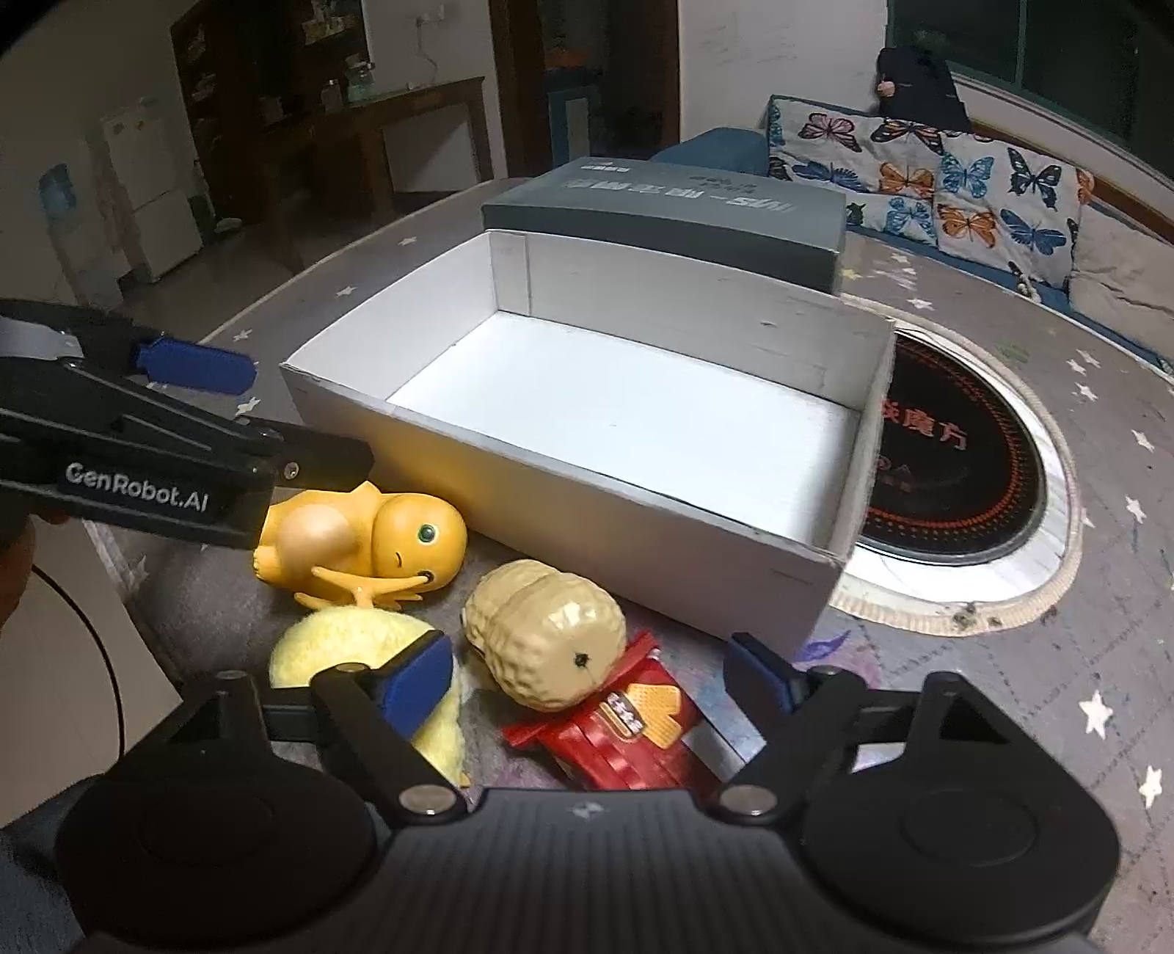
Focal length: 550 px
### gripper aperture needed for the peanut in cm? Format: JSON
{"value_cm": 4.3}

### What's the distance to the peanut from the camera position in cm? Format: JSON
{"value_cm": 15.2}

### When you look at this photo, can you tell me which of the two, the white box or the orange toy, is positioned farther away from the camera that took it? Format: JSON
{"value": "orange toy"}

